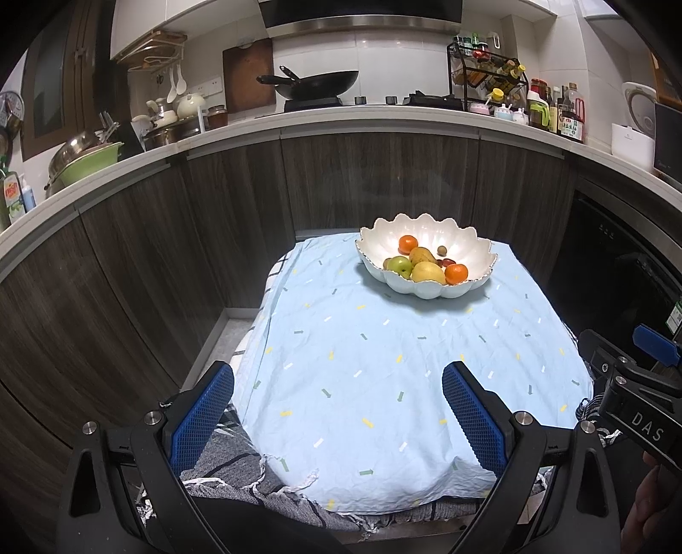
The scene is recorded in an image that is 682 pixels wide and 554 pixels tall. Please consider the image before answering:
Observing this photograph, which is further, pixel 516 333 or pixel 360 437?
pixel 516 333

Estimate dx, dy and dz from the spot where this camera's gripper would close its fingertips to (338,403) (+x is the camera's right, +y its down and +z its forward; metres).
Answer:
(0.000, 0.104, 0.169)

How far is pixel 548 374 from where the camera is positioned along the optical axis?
0.278 m

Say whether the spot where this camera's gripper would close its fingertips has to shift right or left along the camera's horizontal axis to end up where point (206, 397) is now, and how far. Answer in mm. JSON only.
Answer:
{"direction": "left", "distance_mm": 47}

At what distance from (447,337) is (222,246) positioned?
0.824 m

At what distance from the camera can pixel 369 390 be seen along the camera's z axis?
312mm

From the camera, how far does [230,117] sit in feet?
3.374

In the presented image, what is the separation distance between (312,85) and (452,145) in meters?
0.512

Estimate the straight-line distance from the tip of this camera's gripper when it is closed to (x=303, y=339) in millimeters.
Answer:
270

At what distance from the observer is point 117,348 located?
48.4 cm

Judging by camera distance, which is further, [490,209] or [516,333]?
[490,209]

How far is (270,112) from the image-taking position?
1024mm

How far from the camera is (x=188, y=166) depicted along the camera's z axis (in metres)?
0.707

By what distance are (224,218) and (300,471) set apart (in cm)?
81.7

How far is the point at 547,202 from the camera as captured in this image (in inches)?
25.70

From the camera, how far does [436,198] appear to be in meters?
0.722

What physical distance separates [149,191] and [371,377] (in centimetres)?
76.2

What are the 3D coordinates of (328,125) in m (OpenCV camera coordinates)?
(-0.027, -0.455, 0.623)

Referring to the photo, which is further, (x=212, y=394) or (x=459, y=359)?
(x=459, y=359)

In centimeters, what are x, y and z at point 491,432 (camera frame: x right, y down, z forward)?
(4.8, 4.5, 6.3)

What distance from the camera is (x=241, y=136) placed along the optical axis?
2.125 feet

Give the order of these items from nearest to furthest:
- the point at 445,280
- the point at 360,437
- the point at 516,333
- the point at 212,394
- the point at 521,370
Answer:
the point at 212,394, the point at 360,437, the point at 521,370, the point at 516,333, the point at 445,280

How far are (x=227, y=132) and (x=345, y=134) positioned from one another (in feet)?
1.141

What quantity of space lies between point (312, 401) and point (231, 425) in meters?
0.104

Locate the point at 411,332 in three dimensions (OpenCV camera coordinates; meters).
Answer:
(0.113, 0.065, 0.388)

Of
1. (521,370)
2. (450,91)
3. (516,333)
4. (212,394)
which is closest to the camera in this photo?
(212,394)

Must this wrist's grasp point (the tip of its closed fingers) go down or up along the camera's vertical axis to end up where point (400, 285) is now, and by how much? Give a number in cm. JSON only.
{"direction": "up", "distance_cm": 4.3}
